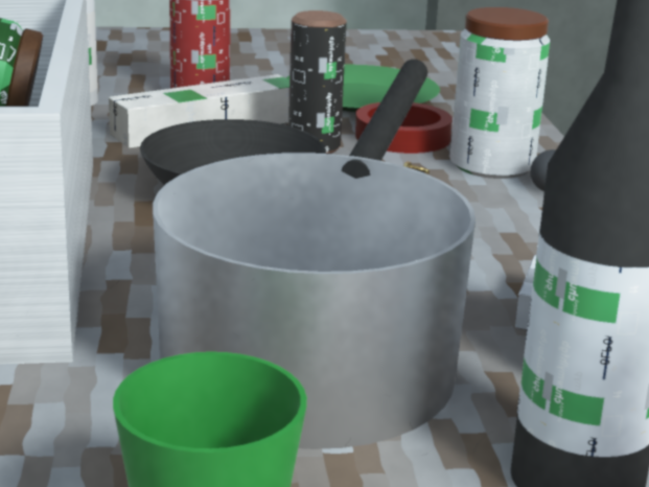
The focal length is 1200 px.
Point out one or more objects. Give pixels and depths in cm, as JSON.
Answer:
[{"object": "box", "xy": [198, 105], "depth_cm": 120.4}, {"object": "cup", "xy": [209, 483], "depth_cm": 53.0}, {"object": "bottle", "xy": [609, 262], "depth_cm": 59.3}, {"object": "can", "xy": [199, 35], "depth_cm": 128.3}]

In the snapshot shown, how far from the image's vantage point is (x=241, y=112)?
1236mm

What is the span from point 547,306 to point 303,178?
0.27 metres

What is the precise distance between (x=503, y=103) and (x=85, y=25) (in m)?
0.38

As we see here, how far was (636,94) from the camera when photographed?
1.898ft

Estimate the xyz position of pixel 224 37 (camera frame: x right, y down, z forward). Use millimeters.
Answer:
(-109, -224, 1300)

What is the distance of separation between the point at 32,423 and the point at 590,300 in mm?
338

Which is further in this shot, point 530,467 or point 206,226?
point 206,226

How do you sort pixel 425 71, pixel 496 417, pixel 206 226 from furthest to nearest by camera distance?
pixel 425 71, pixel 206 226, pixel 496 417

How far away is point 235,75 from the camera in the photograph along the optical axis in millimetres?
1435

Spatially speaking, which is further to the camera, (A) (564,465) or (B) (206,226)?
(B) (206,226)

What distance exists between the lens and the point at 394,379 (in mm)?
700

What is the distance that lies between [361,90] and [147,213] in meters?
0.43

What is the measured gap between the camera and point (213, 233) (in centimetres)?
82.6

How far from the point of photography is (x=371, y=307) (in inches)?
26.41

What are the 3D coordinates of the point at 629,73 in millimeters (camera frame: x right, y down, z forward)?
(147, -82, 578)

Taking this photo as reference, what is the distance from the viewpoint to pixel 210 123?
44.23 inches

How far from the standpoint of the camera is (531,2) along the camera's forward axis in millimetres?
2646
